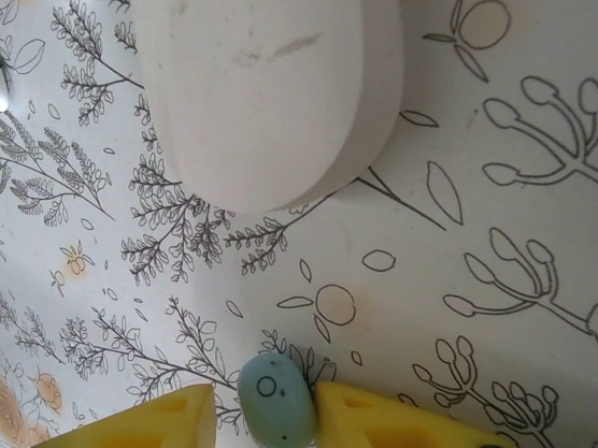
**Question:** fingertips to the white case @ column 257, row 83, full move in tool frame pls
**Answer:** Travel 0.2 cm left, 6.7 cm up and 0.8 cm back.

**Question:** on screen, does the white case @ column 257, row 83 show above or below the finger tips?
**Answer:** The white case @ column 257, row 83 appears above the finger tips in the 2D image.

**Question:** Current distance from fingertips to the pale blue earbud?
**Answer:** Distance is 0.6 cm.

